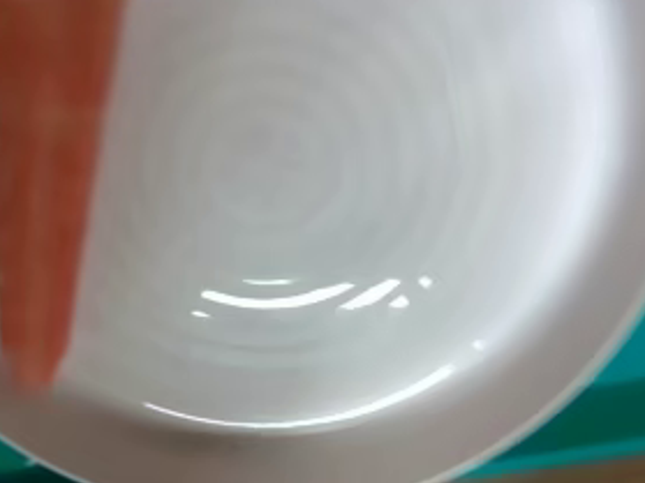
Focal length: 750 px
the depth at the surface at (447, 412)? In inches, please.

8 in.

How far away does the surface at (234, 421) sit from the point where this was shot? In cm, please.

21 cm.

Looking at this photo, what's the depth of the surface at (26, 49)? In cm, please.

16 cm.

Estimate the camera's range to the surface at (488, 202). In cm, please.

19 cm.

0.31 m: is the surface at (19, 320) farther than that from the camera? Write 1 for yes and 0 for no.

0

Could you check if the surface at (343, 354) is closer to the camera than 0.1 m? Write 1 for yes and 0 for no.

0

